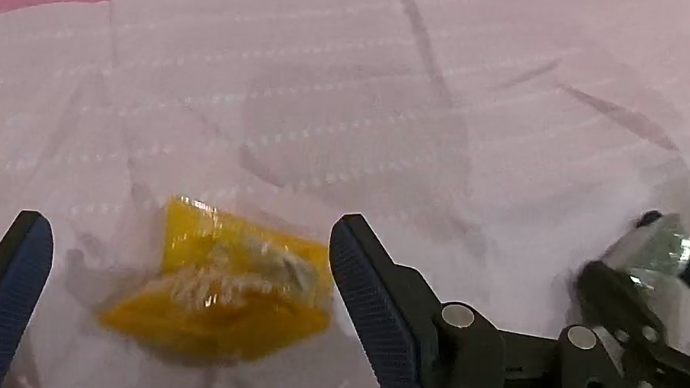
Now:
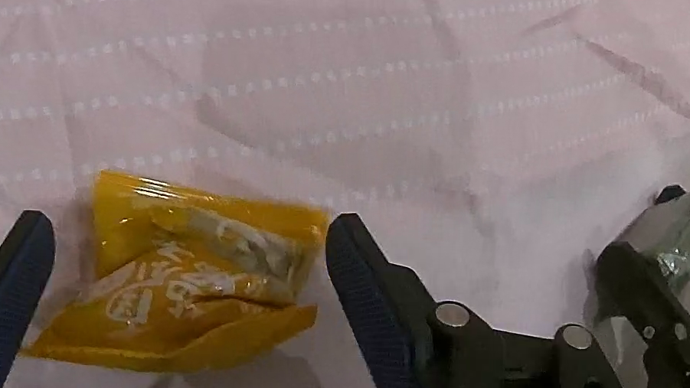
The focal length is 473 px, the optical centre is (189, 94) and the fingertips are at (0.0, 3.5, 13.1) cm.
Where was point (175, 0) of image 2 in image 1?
[217, 64]
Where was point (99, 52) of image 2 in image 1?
[155, 108]
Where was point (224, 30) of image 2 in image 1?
[258, 89]
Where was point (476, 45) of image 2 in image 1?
[468, 97]
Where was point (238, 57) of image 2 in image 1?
[269, 112]
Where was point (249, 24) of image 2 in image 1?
[278, 84]
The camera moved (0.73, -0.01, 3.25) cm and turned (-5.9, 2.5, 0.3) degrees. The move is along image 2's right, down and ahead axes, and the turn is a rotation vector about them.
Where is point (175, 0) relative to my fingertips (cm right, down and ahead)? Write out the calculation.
In image 1: (217, 64)
Lens distortion: small
With the camera's turn undone = (217, 64) rotated by (5.9, -2.5, -0.3) degrees = (196, 15)
Parallax in x = 196 - 175 = 21 px
Pixels from centre = 196 - 189 = 7 px
Depth = (focal length * move right - pixels from centre * move ahead) / parallax = (473 * 0.73 - 7 * 3.25) / 21 = (345.29 - 22.75) / 21 = 322.54 / 21 = 15.4 cm
Right of the camera = (x - centre x) * depth / focal length = (175 - 189) * 15.4 / 473 = -0.5 cm
Down from the camera = (y - centre y) * depth / focal length = (0 - 94) * 15.4 / 473 = -3.1 cm
From the fingertips = (right, down, depth) - fingertips = (-0.5, -3.1, 15.4) - (0.0, 3.5, 13.1) = (-0.5, -6.6, 2.3) cm
Between the fingers? no
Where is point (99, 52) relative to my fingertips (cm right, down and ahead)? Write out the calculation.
In image 1: (155, 108)
Lens distortion: small
With the camera's turn undone = (155, 108) rotated by (5.9, -2.5, -0.3) degrees = (134, 59)
Parallax in x = 134 - 99 = 35 px
Pixels from centre = 134 - 189 = -55 px
Depth = (focal length * move right - pixels from centre * move ahead) / parallax = (473 * 0.73 - (-55) * 3.25) / 35 = (345.29 - (-178.75)) / 35 = 524.04 / 35 = 15.0 cm
Right of the camera = (x - centre x) * depth / focal length = (99 - 189) * 15.0 / 473 = -2.9 cm
Down from the camera = (y - centre y) * depth / focal length = (52 - 94) * 15.0 / 473 = -1.3 cm
From the fingertips = (right, down, depth) - fingertips = (-2.9, -1.3, 15.0) - (0.0, 3.5, 13.1) = (-2.9, -4.8, 1.9) cm
Between the fingers? no
